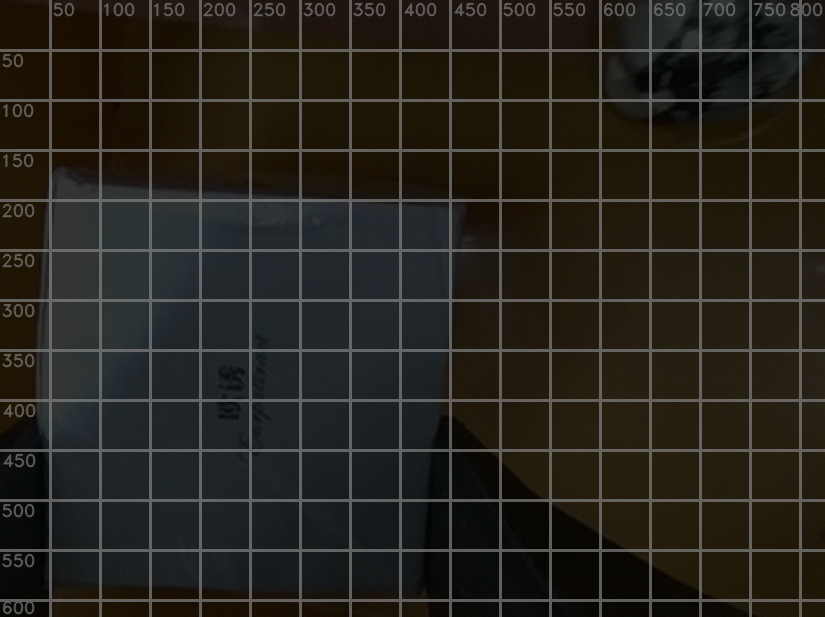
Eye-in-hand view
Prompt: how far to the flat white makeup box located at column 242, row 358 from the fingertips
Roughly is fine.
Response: 0.02 metres

